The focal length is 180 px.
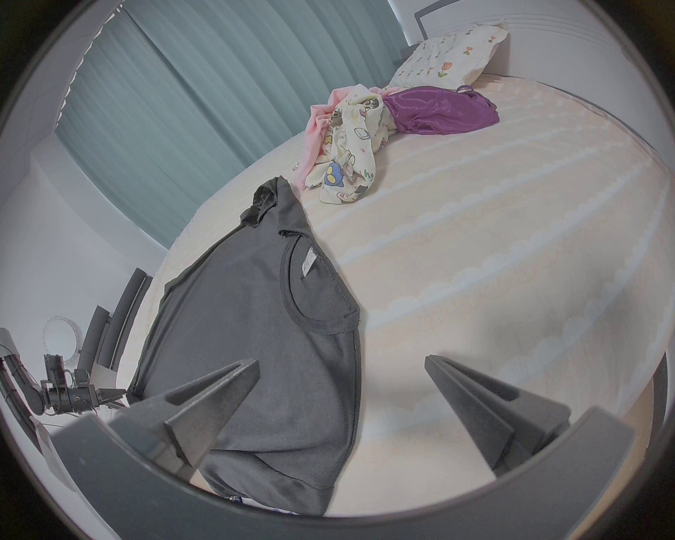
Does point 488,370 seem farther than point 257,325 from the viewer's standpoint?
No

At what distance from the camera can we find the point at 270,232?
0.291 m

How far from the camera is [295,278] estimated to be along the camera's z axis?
0.710 ft

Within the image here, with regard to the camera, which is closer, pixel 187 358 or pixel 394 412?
pixel 394 412

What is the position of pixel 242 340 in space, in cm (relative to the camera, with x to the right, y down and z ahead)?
(-11.2, 8.4, 19.4)

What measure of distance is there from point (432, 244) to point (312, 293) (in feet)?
0.422

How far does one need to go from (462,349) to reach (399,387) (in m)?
0.051

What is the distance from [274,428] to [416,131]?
0.504 metres

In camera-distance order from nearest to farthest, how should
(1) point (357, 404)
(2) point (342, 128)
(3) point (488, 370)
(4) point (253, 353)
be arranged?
(3) point (488, 370) → (1) point (357, 404) → (4) point (253, 353) → (2) point (342, 128)

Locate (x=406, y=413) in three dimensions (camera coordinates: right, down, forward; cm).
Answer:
(4.6, 9.4, 9.7)

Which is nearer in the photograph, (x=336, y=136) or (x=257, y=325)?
(x=257, y=325)

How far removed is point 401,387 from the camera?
0.108 meters

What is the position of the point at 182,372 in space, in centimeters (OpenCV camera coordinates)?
(-25.2, 16.6, 21.7)

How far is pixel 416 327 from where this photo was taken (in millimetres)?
127

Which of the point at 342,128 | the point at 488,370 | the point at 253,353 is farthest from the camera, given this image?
the point at 342,128

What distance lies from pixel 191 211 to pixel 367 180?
2.253 metres

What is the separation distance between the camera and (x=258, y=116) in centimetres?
109.9

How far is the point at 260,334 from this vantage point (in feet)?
0.618

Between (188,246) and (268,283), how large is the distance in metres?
0.708

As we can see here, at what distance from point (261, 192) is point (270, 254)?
197 millimetres

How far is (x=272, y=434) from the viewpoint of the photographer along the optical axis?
0.117 meters

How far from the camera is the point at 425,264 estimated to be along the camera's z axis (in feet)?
0.496

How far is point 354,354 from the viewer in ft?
0.437
